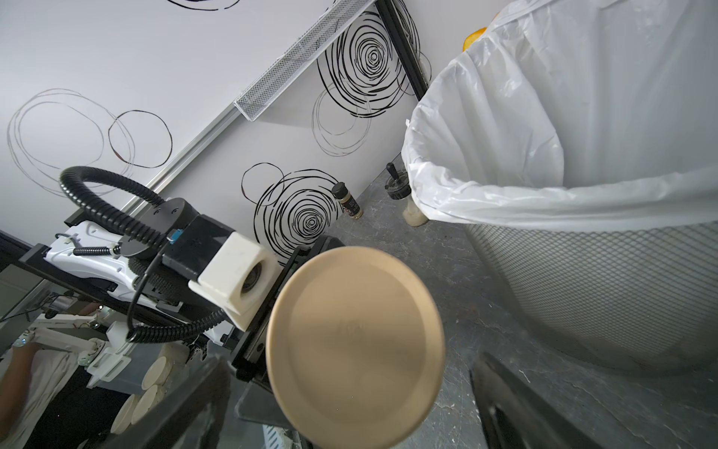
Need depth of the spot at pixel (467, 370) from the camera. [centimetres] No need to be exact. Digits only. 34
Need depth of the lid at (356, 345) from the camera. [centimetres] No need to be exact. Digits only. 10
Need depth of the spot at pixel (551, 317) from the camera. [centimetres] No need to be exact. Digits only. 25
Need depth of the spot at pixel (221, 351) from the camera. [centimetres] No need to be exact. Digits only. 70
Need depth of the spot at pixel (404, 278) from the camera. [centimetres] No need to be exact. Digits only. 11
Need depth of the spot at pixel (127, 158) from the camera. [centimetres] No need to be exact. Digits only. 58
